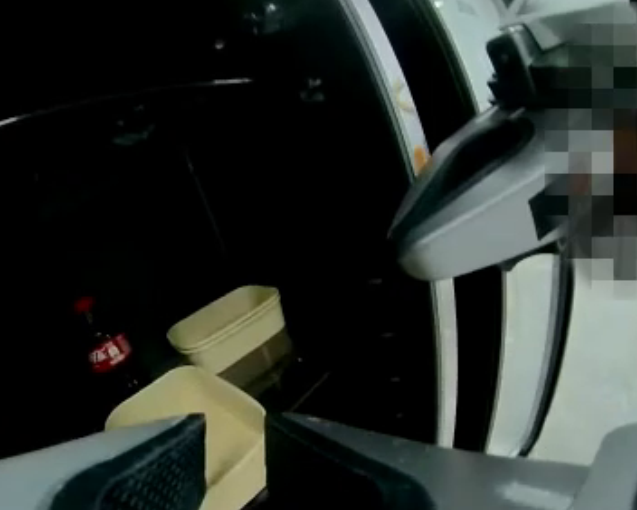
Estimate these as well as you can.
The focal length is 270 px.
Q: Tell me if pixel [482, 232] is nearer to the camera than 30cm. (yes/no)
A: Yes
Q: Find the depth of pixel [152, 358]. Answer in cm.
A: I'd estimate 33.6cm.
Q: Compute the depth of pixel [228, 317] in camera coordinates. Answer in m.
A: I'd say 0.415m.
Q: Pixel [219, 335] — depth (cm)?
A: Estimated at 30.8cm.
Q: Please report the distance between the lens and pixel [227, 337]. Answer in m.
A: About 0.314m.
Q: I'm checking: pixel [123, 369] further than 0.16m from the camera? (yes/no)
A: Yes
